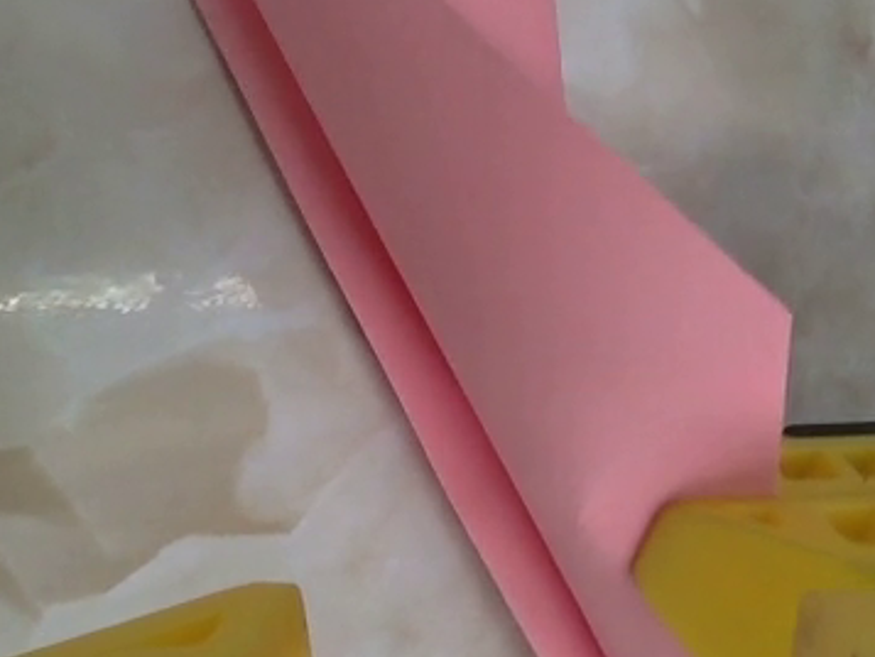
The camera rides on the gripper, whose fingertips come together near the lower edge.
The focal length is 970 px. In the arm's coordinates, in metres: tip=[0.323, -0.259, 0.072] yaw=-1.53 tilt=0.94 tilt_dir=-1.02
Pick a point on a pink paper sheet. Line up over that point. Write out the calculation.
Pink paper sheet: at (579, 359)
Spot straight below the gripper: (228, 521)
Gap right in the picture ≈ 0.031 m
Gap up in the picture ≈ 0.023 m
Picture right, in the arm's axes = (cos(yaw), sin(yaw)) = (cos(-1.53), sin(-1.53)) = (0.041, -0.999)
Picture up, in the arm's axes = (-sin(yaw), cos(yaw)) = (0.999, 0.041)
Move = gap right × picture right + gap up × picture up = 0.031 × (0.041, -0.999) + 0.023 × (0.999, 0.041) = (0.024, -0.030) m
Target = tip + move = (0.323, -0.259) + (0.024, -0.030) = (0.347, -0.289) m
Length of the move = √(0.024² + (-0.030)²) = 0.038 m
Already lined up (within 0.02 m)? 0.038 ≥ 0.02, so no
